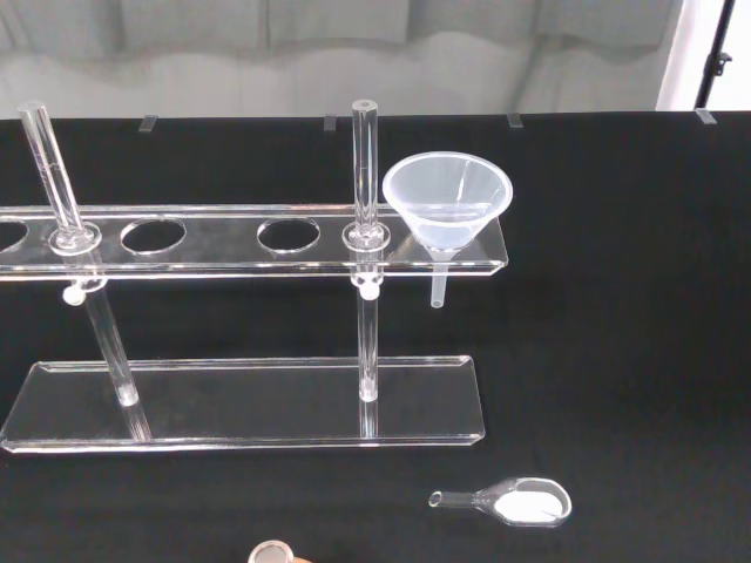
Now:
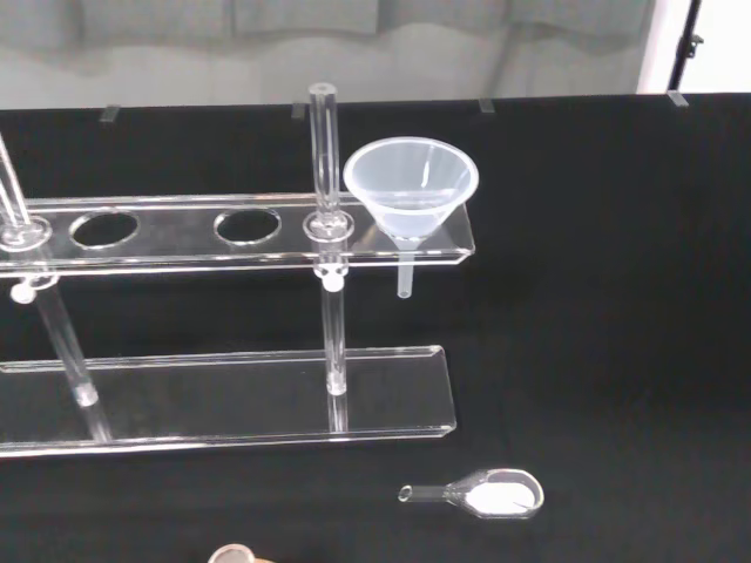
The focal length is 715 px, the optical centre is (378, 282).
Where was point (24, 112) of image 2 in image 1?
[66, 121]
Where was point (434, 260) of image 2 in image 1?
[468, 272]
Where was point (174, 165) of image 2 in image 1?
[210, 175]
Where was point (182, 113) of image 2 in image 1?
[218, 124]
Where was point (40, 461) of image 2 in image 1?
[82, 457]
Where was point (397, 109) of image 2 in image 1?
[427, 123]
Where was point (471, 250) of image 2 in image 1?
[504, 262]
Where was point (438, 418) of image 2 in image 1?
[467, 426]
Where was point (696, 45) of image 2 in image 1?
[724, 63]
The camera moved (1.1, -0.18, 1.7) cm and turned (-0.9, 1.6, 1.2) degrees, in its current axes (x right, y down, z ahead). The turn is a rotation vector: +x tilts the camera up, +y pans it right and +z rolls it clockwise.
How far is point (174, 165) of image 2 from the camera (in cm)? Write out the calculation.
In image 1: (210, 175)
Lens distortion: small
With the camera's turn undone = (210, 175) rotated by (0.9, -1.6, -1.2) degrees = (186, 166)
Parallax in x = 186 - 174 = 12 px
Pixels from centre = 186 - 378 = -192 px
Depth = (focal length × move right - pixels from centre × move ahead) / parallax = (715 × 1.1 - (-192) × 1.7) / 12 = (786.5 - (-326.4)) / 12 = 1112.9 / 12 = 92.7 cm
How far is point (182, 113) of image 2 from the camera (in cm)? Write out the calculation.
In image 1: (218, 124)
Lens distortion: small
With the camera's turn undone = (218, 124) rotated by (0.9, -1.6, -1.2) degrees = (193, 115)
Parallax in x = 193 - 182 = 11 px
Pixels from centre = 193 - 378 = -185 px
Depth = (focal length × move right - pixels from centre × move ahead) / parallax = (715 × 1.1 - (-185) × 1.7) / 11 = (786.5 - (-314.5)) / 11 = 1101 / 11 = 100.1 cm
